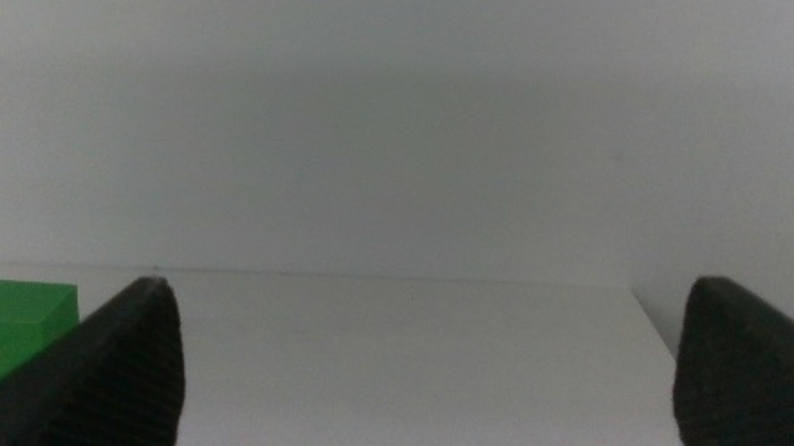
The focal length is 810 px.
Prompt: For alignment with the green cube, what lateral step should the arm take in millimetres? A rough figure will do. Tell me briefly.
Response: Close to 220mm to the left.

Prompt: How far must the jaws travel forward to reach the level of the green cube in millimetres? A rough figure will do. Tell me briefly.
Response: 307mm more.

